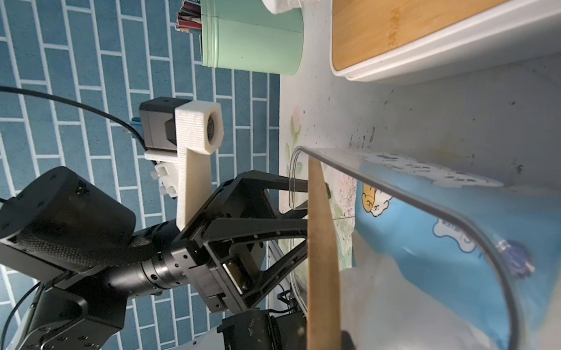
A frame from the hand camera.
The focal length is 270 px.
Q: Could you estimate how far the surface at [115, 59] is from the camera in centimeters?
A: 57.8
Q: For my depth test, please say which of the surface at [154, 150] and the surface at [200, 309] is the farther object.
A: surface at [200, 309]
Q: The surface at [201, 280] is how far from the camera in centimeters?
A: 19.2
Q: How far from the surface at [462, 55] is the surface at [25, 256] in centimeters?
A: 30.1
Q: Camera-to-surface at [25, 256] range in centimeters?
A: 20.8
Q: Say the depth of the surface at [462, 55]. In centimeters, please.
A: 13.8
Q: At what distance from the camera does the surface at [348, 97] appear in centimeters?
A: 33.5
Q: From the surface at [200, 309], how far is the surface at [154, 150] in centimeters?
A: 67.6
